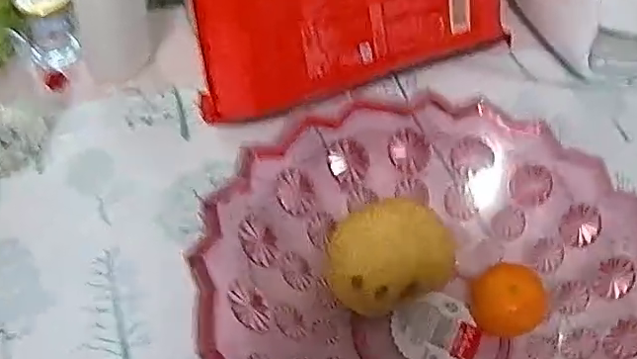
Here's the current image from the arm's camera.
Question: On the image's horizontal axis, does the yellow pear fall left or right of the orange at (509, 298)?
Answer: left

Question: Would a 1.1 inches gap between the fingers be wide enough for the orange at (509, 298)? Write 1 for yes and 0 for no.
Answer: 0

